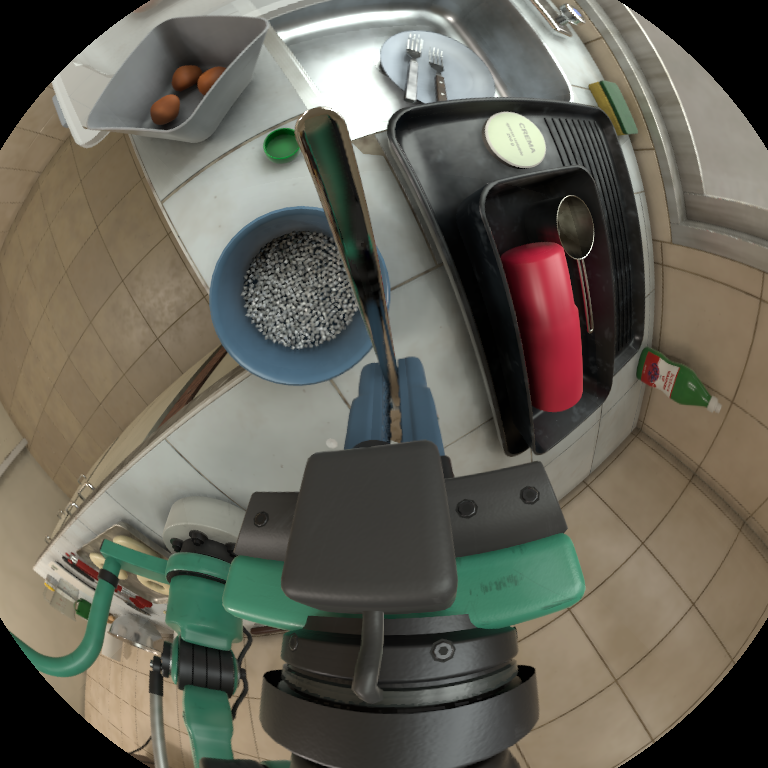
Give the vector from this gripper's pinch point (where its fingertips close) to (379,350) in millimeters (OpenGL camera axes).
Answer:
(-6, 9, 25)

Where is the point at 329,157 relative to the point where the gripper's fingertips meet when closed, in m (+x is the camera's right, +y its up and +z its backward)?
(-0.018, 0.053, 0.078)

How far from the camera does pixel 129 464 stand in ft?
0.732

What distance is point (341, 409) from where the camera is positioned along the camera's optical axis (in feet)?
0.869

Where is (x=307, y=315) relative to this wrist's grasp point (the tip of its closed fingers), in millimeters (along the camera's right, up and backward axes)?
(-65, 50, -75)

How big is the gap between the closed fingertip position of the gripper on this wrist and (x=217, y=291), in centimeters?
11.8

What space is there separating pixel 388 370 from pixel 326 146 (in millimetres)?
84

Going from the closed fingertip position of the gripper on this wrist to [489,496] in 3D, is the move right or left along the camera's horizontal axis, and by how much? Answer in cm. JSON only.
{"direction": "right", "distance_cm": 1.8}

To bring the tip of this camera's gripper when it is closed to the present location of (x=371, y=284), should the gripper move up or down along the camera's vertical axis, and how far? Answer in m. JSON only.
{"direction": "up", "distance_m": 0.028}

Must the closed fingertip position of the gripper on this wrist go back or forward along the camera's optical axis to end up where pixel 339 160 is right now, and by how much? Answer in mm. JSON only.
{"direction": "back", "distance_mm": 77}

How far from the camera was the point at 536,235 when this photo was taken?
206 mm

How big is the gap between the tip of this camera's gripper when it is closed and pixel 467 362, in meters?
0.175

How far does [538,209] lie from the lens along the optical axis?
0.626ft

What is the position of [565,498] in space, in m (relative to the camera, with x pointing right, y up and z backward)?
(0.458, -0.289, -0.535)

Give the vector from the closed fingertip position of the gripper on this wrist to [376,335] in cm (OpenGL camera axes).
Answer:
(-0.7, 1.4, 3.0)

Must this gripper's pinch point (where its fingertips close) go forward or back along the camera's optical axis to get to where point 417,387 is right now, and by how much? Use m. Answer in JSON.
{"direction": "back", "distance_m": 0.027}

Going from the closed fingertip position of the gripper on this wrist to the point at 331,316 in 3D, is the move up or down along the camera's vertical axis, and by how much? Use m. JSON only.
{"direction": "up", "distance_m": 0.052}

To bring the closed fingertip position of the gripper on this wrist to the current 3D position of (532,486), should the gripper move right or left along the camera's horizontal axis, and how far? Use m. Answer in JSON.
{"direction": "right", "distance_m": 0.028}
